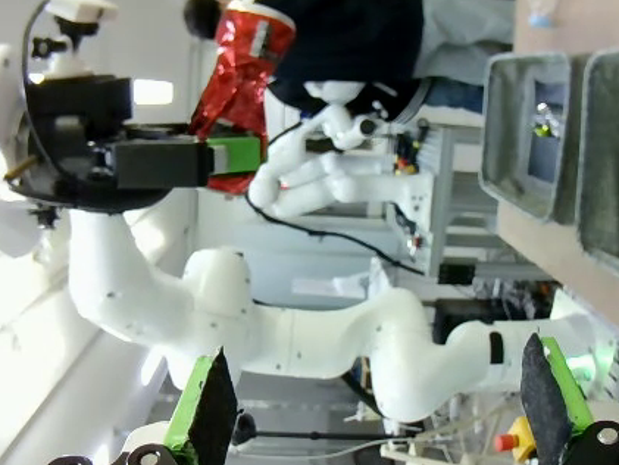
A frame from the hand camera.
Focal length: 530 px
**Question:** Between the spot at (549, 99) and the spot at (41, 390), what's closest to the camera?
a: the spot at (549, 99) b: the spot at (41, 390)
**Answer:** a

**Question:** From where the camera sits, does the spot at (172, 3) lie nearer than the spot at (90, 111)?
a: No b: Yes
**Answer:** a

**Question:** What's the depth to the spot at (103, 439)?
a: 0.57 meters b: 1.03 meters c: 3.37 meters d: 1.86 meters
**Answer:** c

